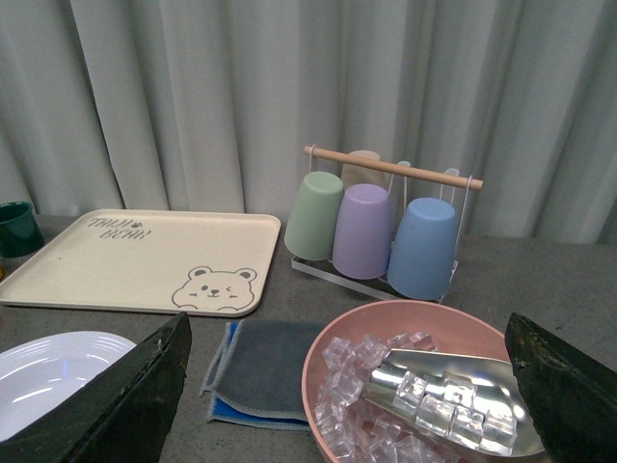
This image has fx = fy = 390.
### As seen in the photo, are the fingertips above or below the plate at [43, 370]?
In the photo, the fingertips are above the plate at [43, 370].

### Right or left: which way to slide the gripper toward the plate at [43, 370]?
It's left for the plate at [43, 370].

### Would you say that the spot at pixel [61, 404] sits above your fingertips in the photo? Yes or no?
No.

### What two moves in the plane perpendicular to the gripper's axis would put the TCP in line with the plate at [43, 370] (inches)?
Aligning the claw with the plate at [43, 370] in the gripper frame takes 11.6 inches left and 10.3 inches down.

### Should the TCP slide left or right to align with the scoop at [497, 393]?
Right, no doubt.

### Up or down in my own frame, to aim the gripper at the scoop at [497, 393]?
To aim directly at the scoop at [497, 393], the end effector must shift, in its own frame, down.

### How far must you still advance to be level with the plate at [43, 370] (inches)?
The plate at [43, 370] is 8.1 inches ahead.

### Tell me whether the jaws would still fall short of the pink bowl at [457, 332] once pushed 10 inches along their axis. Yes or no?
No

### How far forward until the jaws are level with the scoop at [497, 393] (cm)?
I'd say 12.1 centimetres.

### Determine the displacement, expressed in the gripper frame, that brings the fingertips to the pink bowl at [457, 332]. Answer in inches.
Go 5.4 inches right, 8.0 inches down and 8.1 inches forward.

